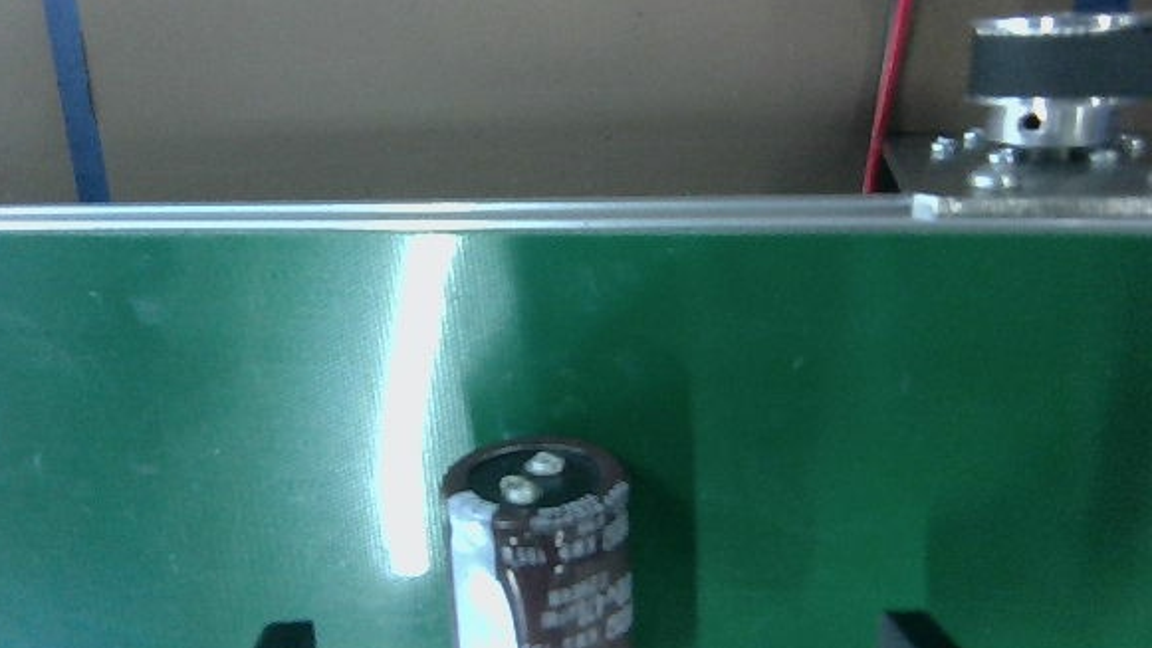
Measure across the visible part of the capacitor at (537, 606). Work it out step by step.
Physical size ~ 2.9 cm
Edges: (454, 610), (630, 603)
Size in pixels = sqrt((630 - 454)**2 + (610 - 603)**2) = 176 px
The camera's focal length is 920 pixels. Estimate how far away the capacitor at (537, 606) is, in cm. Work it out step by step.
Depth = focal length * physical size / size in pixels = 920 * 2.9 / 176 = 15.2 cm
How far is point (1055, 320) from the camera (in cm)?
13.5
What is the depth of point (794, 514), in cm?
15.5
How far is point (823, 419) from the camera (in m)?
0.149
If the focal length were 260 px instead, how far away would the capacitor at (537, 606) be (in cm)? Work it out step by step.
Depth = focal length * physical size / size in pixels = 260 * 2.9 / 176 = 4.3 cm
